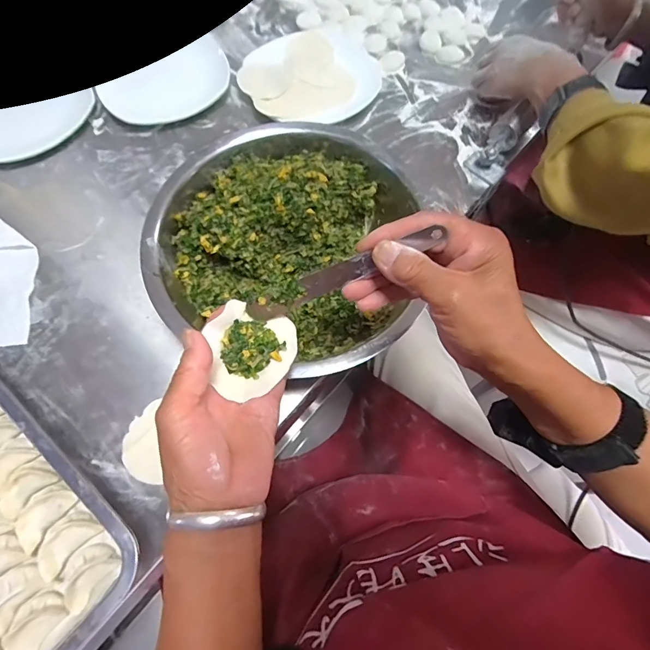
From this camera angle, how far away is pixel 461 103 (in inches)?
22.87

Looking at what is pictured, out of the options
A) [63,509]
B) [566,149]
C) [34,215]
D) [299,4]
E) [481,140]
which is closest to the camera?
[63,509]

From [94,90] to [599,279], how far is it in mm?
731

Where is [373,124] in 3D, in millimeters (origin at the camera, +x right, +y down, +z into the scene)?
(68, -282, 562)

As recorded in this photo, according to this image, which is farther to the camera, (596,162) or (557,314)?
(557,314)

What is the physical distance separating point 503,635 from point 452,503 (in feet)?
0.784

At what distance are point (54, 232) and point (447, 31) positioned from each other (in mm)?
649

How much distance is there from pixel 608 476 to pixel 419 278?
0.612 ft

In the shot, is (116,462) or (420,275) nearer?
(420,275)

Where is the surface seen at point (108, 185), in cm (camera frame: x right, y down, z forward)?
(-28.0, -18.1, 51.8)

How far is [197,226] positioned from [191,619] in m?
0.325

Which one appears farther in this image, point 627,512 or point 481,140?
point 481,140

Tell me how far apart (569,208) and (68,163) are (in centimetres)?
61.7

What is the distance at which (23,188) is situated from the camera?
514 mm

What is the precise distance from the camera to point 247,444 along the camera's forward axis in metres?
0.265

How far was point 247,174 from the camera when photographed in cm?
40.1

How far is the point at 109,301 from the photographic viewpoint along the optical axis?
0.454 meters

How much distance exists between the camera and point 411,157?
0.535m

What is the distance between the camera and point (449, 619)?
0.206m

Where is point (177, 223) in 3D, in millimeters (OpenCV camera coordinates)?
(-155, -107, 420)

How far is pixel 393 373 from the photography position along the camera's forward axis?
0.544m

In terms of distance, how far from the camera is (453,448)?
0.462m

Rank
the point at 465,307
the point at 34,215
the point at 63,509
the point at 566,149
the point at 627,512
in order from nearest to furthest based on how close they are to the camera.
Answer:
the point at 465,307 < the point at 627,512 < the point at 63,509 < the point at 566,149 < the point at 34,215
